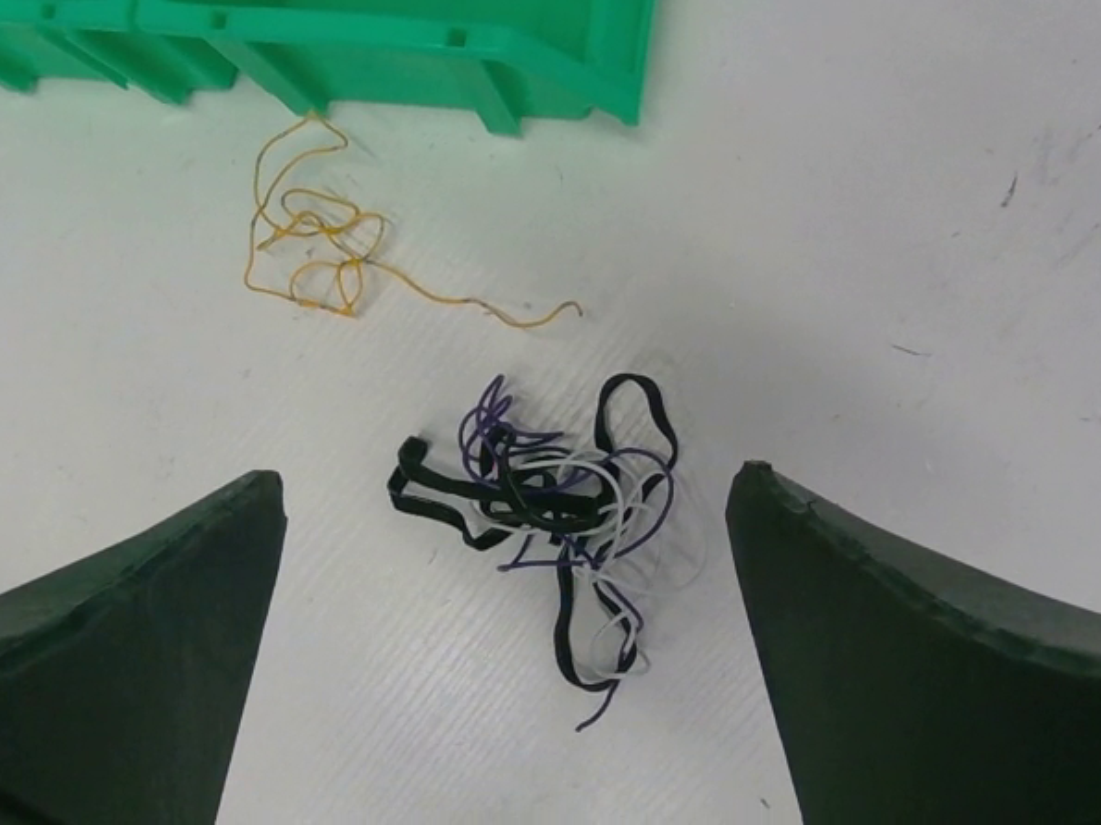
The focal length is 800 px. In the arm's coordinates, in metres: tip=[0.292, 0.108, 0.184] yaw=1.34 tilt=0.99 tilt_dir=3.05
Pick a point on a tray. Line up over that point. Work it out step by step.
Tray: pixel (282, 12)
Going straight down, the gripper lands at: (598, 474)
Error right in the image ≈ -0.099 m
Error up in the image ≈ 0.159 m
Image right, in the arm's axes = (cos(yaw), sin(yaw)) = (cos(1.34), sin(1.34)) = (0.229, 0.973)
Image up, in the arm's axes = (-sin(yaw), cos(yaw)) = (-0.973, 0.229)
Move = error right × image right + error up × image up = -0.099 × (0.229, 0.973) + 0.159 × (-0.973, 0.229) = (-0.177, -0.060) m
Goal = tip + move = (0.292, 0.108) + (-0.177, -0.060) = (0.115, 0.048) m
Distance to move = √((-0.177)² + (-0.060)²) = 0.187 m
Lined up to begin with (within 0.02 m)? 0.187 ≥ 0.02, so no
